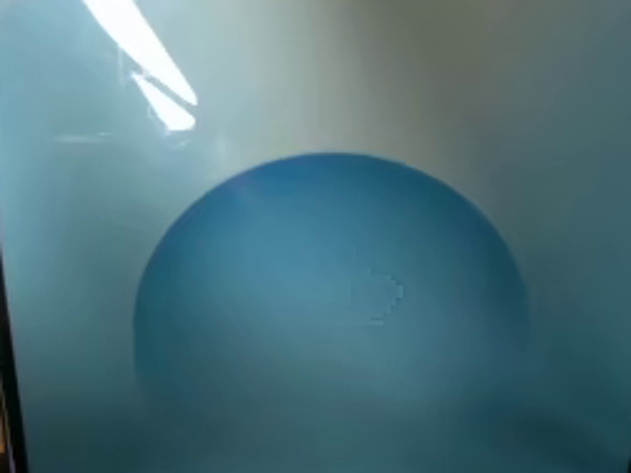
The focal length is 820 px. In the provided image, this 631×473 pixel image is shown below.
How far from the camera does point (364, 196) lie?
0.075m

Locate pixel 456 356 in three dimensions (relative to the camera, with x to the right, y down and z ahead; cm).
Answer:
(1.4, 1.2, 8.1)

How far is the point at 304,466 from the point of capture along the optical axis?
0.085m

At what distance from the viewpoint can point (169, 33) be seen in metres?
0.070

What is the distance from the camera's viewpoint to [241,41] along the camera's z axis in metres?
0.071

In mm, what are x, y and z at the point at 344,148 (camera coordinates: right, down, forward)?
(3, -8, 74)

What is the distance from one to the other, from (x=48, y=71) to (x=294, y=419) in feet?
0.135

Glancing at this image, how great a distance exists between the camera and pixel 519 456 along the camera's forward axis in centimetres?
8.5

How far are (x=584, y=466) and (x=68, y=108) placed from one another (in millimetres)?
63

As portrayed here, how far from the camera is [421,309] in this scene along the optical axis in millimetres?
79

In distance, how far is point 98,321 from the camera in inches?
3.12

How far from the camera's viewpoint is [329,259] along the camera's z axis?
0.254 ft

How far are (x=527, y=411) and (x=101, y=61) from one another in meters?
0.054

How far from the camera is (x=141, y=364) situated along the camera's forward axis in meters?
0.081

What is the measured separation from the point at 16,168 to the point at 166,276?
17 millimetres

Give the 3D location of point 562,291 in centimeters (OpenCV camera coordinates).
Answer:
(2.4, 0.5, 7.9)

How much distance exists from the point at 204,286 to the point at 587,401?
0.133 ft
